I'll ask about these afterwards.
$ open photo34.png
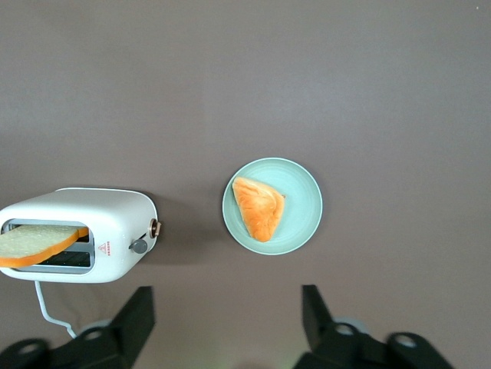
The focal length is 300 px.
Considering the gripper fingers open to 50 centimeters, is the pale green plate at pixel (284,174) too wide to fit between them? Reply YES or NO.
NO
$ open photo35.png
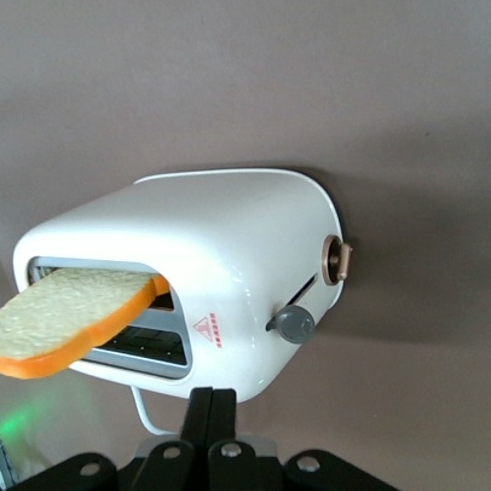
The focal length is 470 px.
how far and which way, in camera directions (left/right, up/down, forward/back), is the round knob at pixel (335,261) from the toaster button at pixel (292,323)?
Right 4.1 centimeters, then up 3.3 centimeters, then forward 8.4 centimeters
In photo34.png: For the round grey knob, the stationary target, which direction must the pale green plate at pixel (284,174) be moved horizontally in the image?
Left
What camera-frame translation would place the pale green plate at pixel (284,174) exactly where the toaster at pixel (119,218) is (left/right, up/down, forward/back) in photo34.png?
Left 27.7 centimeters, then down 7.4 centimeters, then back 12.5 centimeters
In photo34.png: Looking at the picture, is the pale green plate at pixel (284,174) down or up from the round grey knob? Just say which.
Up
